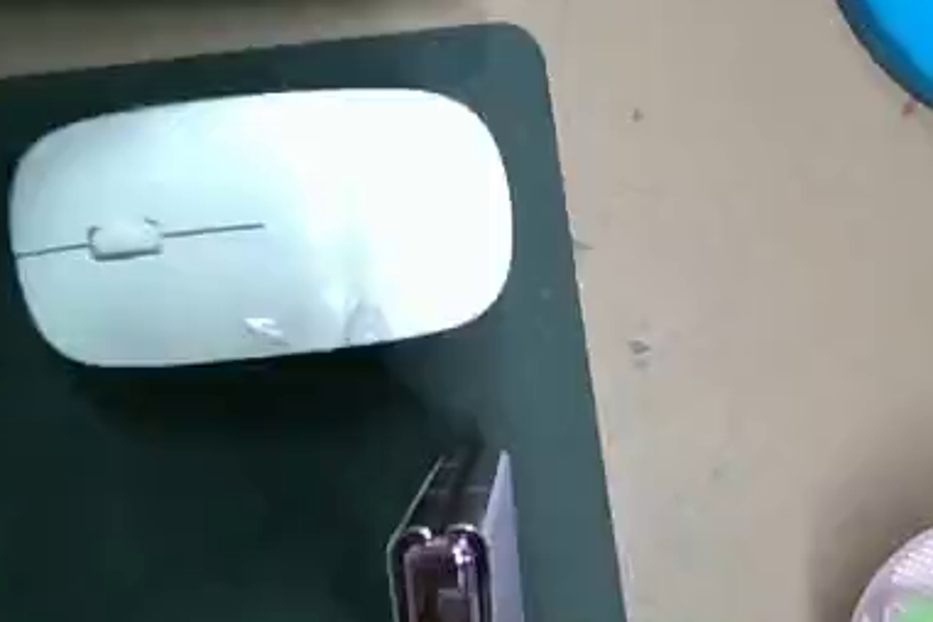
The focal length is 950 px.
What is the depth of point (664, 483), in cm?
25.7
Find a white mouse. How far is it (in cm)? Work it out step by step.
Position in the image: (248, 228)
Edges: (14, 252), (509, 200)
Size in the image = √((509 − 14)² + (252 − 200)²) = 498 px
Physical size ≈ 11.1 cm
Depth = focal length × physical size ÷ size in the image = 950 × 11.1 ÷ 498 = 21.2 cm
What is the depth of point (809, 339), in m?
0.261
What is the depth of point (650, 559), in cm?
25.8
